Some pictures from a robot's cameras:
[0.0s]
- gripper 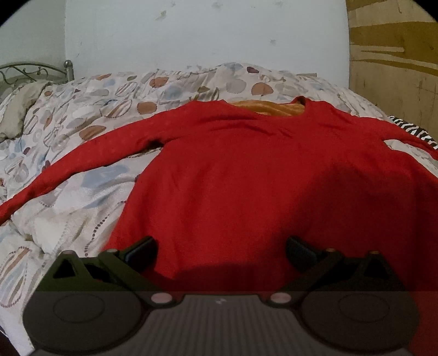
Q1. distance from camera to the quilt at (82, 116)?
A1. 15.1 inches

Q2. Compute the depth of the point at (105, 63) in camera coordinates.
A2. 46.2 inches

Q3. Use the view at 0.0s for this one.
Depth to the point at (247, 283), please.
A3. 4.3 inches

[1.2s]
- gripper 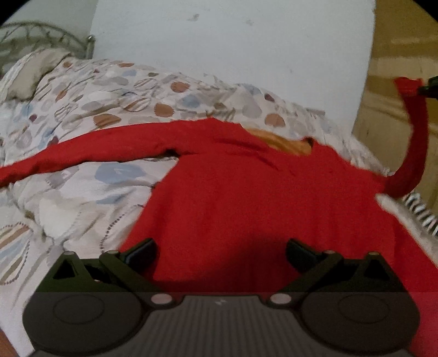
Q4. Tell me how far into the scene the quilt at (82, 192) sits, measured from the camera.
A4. 7.6 inches

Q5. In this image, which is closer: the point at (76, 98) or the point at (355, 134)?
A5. the point at (76, 98)

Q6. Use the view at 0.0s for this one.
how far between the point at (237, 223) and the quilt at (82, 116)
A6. 18.5 inches

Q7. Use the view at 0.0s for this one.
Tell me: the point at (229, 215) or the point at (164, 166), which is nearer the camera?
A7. the point at (229, 215)

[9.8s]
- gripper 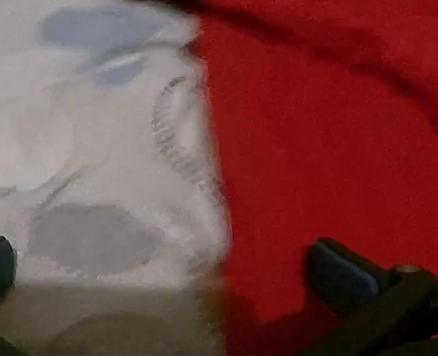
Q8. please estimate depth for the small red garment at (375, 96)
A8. 9.6 inches

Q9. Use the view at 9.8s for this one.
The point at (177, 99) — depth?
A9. 8.4 inches

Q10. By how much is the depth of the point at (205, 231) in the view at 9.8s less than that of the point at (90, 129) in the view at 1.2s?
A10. 6.3 inches

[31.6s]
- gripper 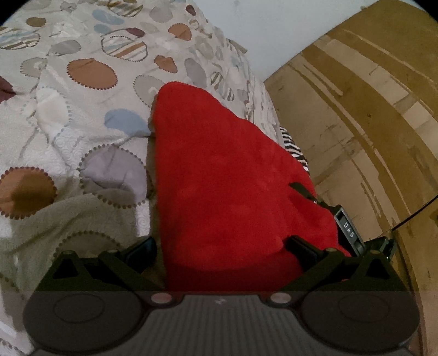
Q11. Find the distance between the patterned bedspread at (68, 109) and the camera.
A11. 4.8 inches

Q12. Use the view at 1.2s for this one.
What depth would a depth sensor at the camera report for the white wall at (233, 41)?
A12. 44.4 inches

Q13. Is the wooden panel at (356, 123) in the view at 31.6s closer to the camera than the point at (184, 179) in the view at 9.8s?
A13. no

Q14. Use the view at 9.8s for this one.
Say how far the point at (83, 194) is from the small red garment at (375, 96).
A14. 6.5 inches

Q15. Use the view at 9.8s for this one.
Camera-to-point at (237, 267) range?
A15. 6.0 inches

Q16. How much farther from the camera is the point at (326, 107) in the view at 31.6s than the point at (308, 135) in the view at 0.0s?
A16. 26.0 inches

